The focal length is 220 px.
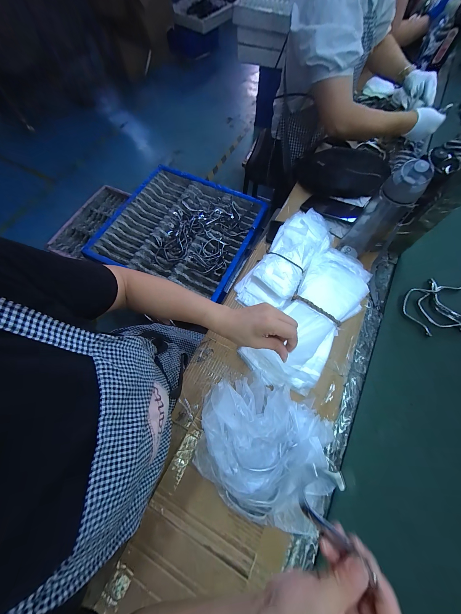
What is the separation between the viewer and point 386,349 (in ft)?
1.92

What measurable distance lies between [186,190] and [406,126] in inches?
31.25

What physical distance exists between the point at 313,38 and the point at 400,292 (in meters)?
0.66

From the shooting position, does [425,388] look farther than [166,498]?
Yes

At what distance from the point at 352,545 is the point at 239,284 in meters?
0.46

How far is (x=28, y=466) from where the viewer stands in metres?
0.17

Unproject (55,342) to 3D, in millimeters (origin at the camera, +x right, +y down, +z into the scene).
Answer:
(-169, 34, 208)

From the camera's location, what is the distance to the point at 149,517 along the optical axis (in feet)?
1.23

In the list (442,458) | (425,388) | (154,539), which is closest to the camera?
(154,539)

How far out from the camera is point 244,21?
4.584ft

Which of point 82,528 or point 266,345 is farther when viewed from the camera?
point 266,345

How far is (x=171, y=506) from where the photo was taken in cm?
37.8

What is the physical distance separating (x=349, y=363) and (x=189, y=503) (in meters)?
0.42

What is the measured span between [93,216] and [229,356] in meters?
1.41

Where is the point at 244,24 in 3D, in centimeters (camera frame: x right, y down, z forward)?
(9.5, -184.9, 140.8)

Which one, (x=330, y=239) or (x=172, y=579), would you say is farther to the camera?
(x=330, y=239)

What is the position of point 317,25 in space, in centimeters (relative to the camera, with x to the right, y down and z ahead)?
(20.4, -66.5, 50.8)

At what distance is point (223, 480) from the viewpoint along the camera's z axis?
1.083 feet

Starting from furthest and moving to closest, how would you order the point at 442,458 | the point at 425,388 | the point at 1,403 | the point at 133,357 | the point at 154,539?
the point at 425,388
the point at 442,458
the point at 154,539
the point at 133,357
the point at 1,403

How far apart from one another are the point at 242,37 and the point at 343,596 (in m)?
2.51

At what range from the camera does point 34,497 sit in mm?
167

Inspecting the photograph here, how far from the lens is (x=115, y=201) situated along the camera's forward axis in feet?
4.66

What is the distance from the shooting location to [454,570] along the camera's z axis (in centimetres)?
34.6
